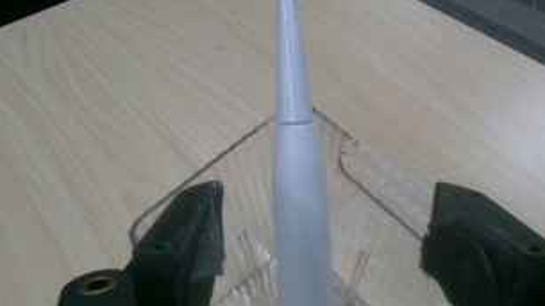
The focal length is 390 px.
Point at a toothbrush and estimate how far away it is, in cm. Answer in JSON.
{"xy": [301, 192], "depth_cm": 15.6}
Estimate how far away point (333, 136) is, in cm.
16.3
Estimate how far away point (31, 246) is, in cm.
26.1
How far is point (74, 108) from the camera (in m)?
0.335
